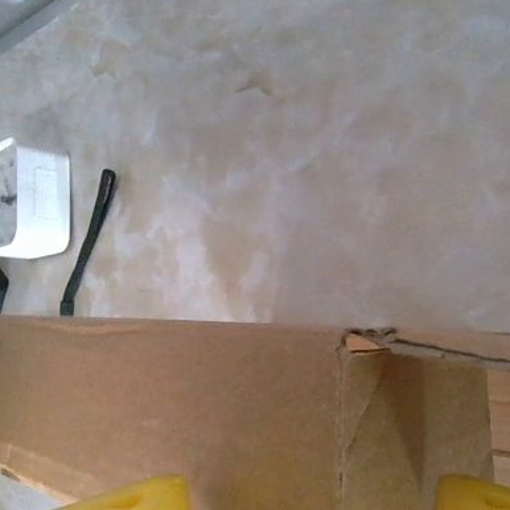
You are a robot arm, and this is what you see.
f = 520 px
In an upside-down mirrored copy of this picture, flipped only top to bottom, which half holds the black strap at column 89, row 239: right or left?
Left.
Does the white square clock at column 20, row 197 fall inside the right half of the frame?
No.
